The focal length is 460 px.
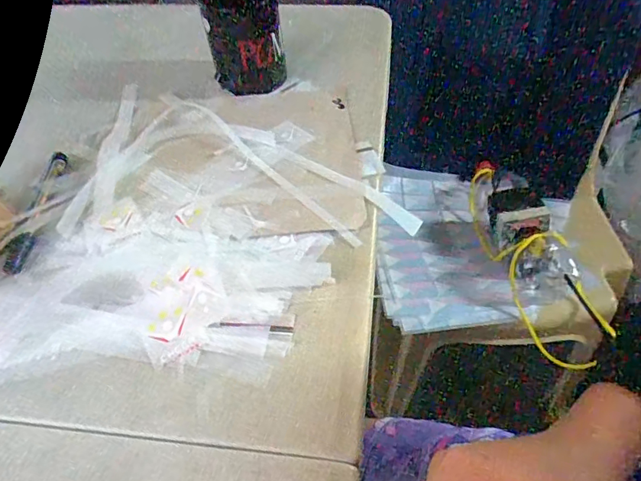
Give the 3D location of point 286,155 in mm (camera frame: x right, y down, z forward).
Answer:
(-33, -82, 452)

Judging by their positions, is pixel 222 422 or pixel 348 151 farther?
pixel 348 151

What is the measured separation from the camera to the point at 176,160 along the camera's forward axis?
459 mm

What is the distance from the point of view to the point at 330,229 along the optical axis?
39.0 centimetres

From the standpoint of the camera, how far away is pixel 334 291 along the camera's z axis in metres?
0.351

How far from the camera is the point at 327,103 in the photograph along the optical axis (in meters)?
0.517

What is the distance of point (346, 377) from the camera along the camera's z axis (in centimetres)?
31.0

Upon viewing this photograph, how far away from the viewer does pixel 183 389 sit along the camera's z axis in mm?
308

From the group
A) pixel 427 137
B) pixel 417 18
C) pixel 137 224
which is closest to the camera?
pixel 137 224

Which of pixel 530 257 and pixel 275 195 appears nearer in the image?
pixel 275 195

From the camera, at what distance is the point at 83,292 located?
1.174 feet

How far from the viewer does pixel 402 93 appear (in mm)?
766

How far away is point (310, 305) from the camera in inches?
13.49

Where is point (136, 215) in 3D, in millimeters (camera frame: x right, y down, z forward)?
(-163, -22, 412)

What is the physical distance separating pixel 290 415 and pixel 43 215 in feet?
0.930

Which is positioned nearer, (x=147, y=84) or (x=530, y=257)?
(x=147, y=84)

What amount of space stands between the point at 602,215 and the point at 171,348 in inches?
32.12

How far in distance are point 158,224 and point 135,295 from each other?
0.251 ft

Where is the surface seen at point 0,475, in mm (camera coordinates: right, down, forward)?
(-197, 145, 283)

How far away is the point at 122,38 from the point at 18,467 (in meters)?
0.557

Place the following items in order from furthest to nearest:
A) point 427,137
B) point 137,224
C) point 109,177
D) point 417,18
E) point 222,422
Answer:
point 427,137
point 417,18
point 109,177
point 137,224
point 222,422

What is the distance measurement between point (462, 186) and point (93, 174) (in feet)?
2.190

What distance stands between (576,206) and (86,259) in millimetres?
821
